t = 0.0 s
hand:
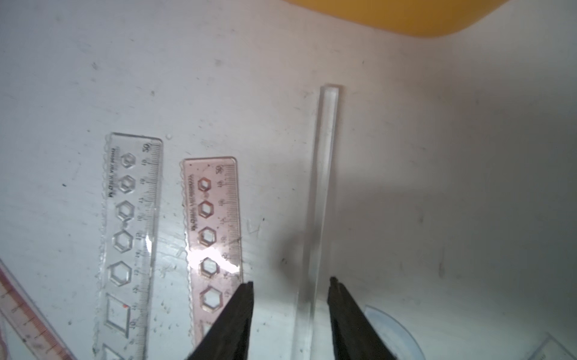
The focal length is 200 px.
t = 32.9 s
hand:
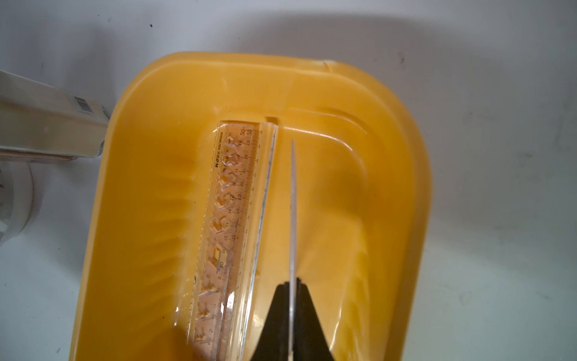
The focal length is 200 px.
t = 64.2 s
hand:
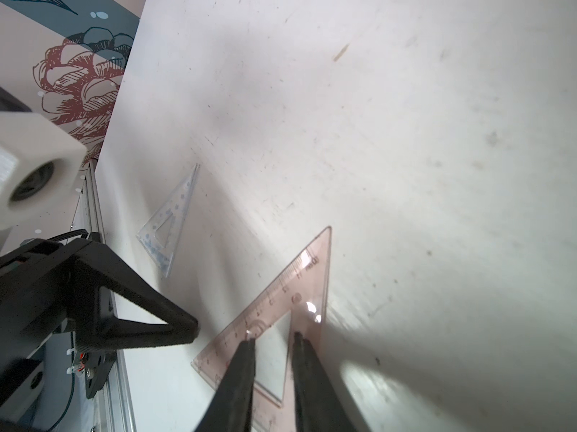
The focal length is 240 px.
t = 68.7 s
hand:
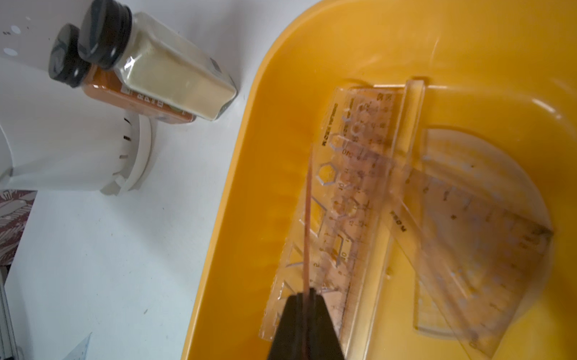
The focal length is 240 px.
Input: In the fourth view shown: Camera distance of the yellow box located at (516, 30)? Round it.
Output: 0.09m
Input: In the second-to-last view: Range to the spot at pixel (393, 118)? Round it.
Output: 0.09m
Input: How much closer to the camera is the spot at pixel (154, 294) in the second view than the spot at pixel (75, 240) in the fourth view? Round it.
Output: 0.22m
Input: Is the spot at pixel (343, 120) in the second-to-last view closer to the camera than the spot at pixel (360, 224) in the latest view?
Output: yes
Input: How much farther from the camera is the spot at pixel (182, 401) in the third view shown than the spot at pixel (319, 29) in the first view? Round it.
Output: 0.03m
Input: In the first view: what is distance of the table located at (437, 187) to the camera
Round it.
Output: 0.12m
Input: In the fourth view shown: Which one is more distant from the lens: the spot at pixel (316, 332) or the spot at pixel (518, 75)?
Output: the spot at pixel (518, 75)
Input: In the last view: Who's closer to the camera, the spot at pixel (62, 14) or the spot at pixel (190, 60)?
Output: the spot at pixel (190, 60)
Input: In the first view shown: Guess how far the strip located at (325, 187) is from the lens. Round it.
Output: 0.12m
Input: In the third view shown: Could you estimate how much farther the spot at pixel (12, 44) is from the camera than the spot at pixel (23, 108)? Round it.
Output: 0.25m
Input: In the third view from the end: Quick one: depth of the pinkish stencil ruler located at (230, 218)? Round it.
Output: 0.16m
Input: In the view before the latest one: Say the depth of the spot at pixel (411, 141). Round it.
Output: 0.08m
